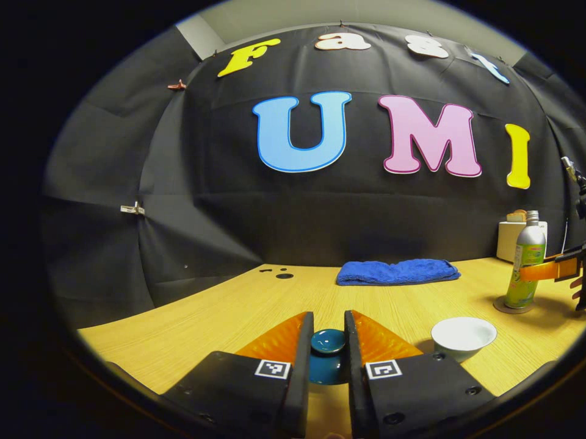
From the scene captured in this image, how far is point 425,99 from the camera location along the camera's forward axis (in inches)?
17.10

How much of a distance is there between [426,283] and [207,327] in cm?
54.1

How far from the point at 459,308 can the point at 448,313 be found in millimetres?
34

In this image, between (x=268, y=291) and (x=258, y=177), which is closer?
(x=268, y=291)

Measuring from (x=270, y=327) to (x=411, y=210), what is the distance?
1.816 ft

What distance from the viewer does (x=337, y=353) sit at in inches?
3.64

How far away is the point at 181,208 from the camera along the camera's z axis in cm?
66.4

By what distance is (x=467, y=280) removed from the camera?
34.8cm

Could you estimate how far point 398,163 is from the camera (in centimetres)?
52.0

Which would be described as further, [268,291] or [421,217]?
[421,217]

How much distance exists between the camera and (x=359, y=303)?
1.190 feet

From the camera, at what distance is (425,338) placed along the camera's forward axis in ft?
0.606

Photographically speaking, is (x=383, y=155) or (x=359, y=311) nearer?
(x=359, y=311)

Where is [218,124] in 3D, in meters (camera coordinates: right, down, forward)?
(-0.319, -0.423, 0.652)

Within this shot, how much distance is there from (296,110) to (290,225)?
466mm

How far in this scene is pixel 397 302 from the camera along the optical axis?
34.1 centimetres

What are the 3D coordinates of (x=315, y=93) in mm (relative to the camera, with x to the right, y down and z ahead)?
(53, -506, 548)

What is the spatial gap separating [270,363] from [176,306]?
402 mm

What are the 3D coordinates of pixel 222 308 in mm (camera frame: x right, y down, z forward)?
(-161, 213, 358)

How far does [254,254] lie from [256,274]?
0.397 feet

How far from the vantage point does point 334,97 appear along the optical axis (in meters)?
0.530
